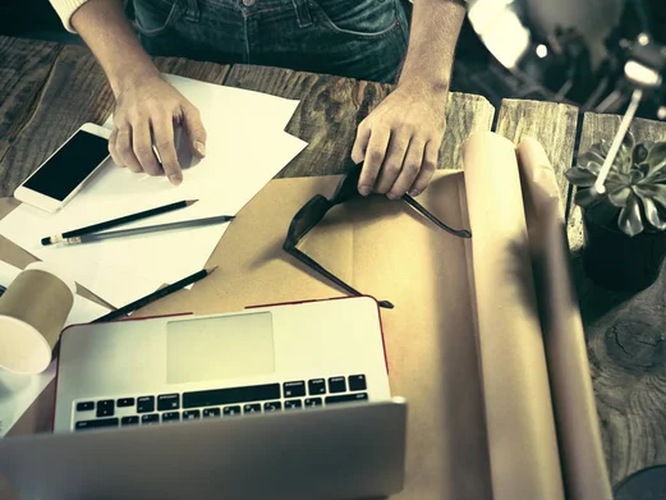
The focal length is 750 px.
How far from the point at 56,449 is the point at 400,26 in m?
1.03

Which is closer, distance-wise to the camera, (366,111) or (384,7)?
(366,111)

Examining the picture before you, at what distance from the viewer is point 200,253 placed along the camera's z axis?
972 millimetres

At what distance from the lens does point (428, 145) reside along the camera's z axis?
3.33 feet

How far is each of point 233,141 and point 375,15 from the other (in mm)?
411

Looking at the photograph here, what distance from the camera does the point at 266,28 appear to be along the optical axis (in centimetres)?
128

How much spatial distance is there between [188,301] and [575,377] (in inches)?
18.2

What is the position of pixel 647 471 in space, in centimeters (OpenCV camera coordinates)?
(31, 21, 73)

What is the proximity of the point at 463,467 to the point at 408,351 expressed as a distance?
0.15 meters

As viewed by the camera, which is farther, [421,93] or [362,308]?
[421,93]

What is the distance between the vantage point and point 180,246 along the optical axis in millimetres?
983

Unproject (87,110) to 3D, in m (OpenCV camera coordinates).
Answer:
(-0.38, -0.21, 1.16)

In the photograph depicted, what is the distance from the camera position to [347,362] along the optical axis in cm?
82

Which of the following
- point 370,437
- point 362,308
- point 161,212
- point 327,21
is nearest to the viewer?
point 370,437

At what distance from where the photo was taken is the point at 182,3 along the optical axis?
4.21 feet

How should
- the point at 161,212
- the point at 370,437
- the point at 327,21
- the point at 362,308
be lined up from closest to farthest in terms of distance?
the point at 370,437, the point at 362,308, the point at 161,212, the point at 327,21

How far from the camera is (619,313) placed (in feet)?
2.91

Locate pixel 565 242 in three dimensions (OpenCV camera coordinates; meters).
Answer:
(0.26, -0.01, 0.85)

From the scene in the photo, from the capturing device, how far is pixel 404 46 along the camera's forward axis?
1422 mm

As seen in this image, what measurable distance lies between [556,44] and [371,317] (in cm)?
39

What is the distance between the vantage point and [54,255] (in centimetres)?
99

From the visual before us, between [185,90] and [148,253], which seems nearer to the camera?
[148,253]

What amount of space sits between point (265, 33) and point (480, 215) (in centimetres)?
58
